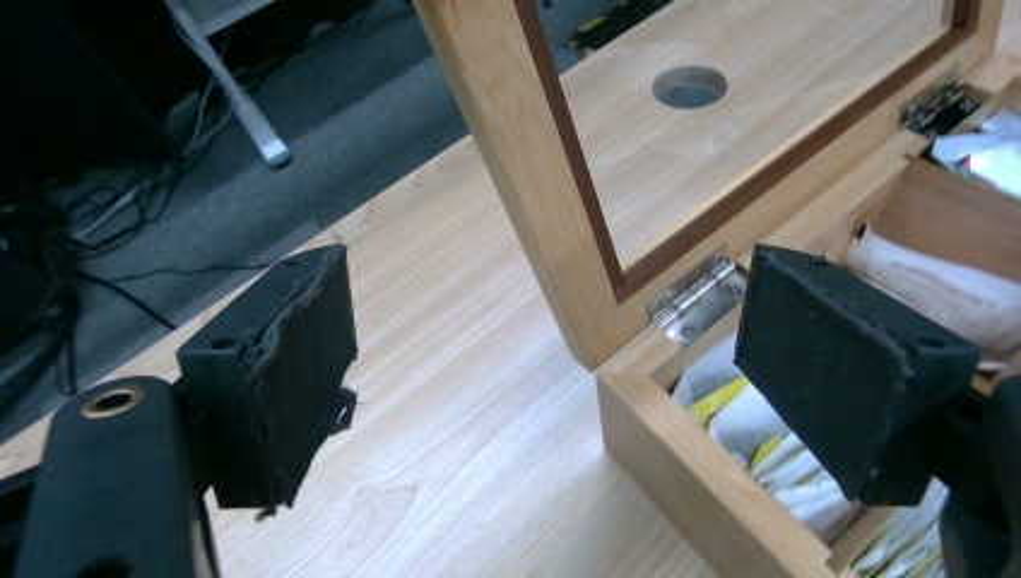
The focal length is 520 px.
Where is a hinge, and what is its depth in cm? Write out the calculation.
Position in the image: (704, 295)
Opposite edges: (682, 278), (716, 319)
Span in pixels = √((716 − 682)² + (319 − 278)²) = 53 px
Physical span ≈ 1.8 cm
Depth = focal length × physical span ÷ span in pixels = 520 × 1.8 ÷ 53 = 17.7 cm
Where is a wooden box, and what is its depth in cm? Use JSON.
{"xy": [646, 186], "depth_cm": 31.7}
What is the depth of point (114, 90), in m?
1.218
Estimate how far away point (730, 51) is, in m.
0.377
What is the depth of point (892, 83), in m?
0.202
